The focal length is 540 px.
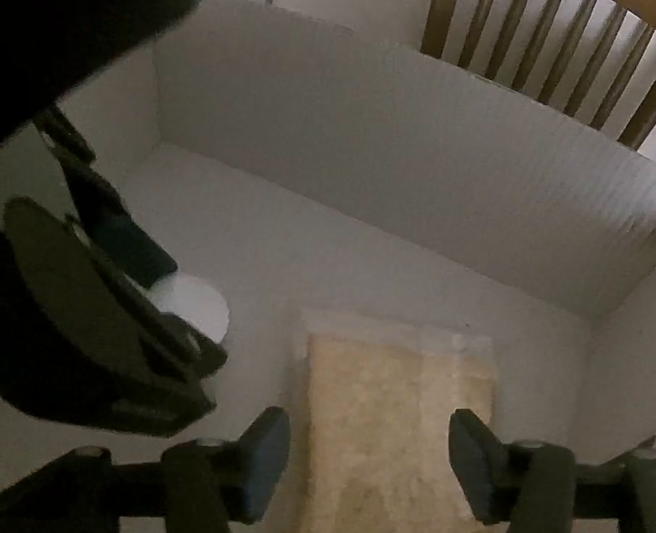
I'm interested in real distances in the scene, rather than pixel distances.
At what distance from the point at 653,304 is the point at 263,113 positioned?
200 mm

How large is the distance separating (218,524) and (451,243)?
220 millimetres

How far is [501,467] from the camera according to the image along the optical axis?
0.310 ft

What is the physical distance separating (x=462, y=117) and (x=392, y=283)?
9.2cm

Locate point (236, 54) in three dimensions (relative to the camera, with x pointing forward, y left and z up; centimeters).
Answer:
(23.7, 4.4, 9.9)

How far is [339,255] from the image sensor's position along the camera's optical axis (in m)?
0.273

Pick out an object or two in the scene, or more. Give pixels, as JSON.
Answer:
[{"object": "clear wrapper", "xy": [398, 437]}]

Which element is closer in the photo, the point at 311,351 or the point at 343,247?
the point at 311,351

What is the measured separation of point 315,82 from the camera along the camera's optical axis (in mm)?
232

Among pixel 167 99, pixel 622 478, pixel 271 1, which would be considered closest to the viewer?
pixel 622 478

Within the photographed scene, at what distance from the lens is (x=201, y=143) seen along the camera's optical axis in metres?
0.295

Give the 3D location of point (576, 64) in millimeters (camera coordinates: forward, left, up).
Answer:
(803, -413, 349)

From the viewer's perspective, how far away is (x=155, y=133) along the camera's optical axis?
295 mm

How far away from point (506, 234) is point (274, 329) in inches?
4.61

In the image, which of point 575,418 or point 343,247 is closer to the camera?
point 575,418

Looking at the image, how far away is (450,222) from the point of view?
0.258 m

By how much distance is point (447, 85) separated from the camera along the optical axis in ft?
0.677

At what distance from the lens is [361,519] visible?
17.1 centimetres
